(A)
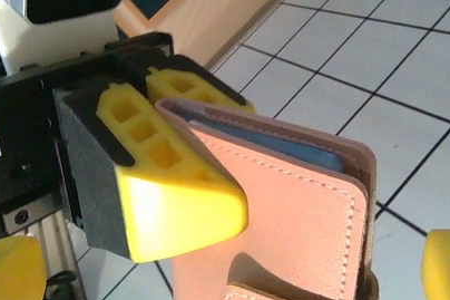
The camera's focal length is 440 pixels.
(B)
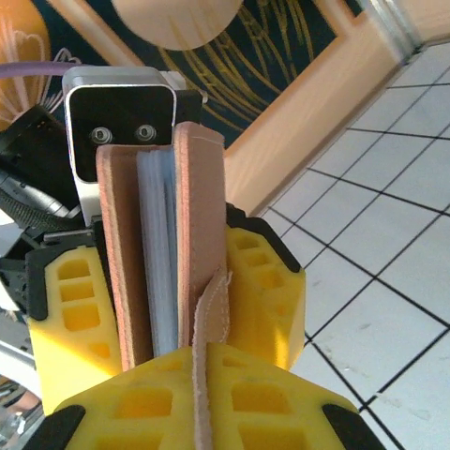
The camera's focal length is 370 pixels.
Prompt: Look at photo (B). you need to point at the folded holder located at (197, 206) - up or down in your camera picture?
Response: up

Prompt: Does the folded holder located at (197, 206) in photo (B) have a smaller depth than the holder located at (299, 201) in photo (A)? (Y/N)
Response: Y

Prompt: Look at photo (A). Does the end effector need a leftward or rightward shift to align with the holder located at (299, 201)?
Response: right

